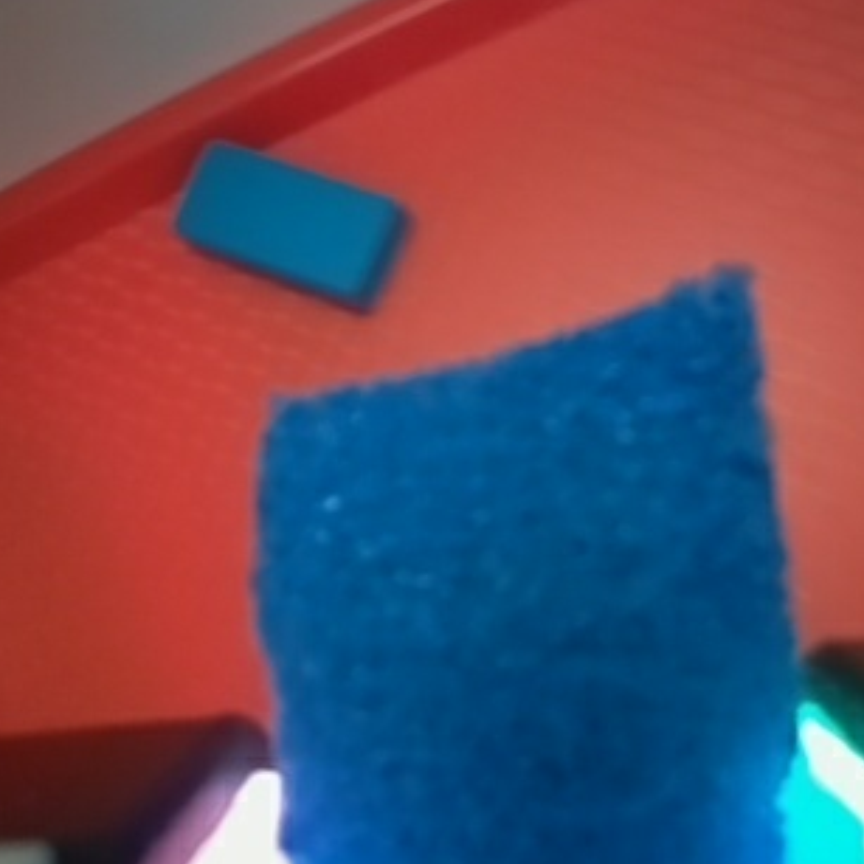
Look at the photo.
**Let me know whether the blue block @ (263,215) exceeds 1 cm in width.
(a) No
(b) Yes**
(b) Yes

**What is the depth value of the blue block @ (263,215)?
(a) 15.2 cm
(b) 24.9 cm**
(b) 24.9 cm

